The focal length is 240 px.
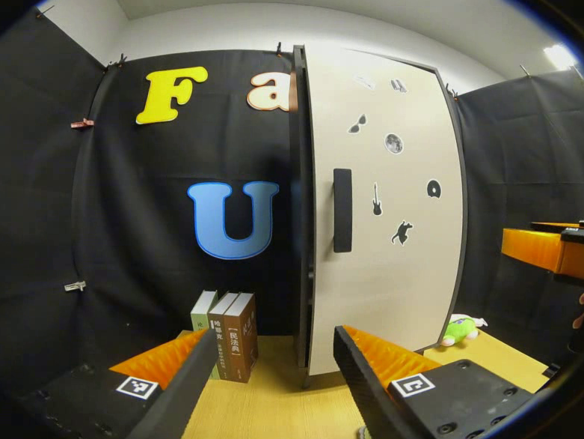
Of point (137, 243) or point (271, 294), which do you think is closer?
point (137, 243)

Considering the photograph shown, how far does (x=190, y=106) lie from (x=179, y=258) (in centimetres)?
64.5

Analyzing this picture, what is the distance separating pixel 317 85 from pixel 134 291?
90.8 cm

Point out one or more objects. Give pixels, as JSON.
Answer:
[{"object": "wooden table", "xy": [274, 425]}]

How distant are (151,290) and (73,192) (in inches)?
19.73

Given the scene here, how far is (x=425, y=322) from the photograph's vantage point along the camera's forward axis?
1.434 ft

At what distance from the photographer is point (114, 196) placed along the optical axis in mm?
660

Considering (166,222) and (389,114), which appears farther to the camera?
(166,222)

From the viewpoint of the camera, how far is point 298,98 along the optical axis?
15.52 inches

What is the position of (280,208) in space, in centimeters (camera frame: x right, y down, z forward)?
(-3.9, -4.3, 83.8)

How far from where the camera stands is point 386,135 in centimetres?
40.5

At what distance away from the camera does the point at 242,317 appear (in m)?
0.51

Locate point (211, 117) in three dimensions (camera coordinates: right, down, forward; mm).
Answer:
(-293, -433, 777)

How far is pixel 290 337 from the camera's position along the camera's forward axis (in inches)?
30.40

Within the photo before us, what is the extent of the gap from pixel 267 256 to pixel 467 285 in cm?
118.8

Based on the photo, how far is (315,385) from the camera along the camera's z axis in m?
0.49

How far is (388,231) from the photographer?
0.41 meters
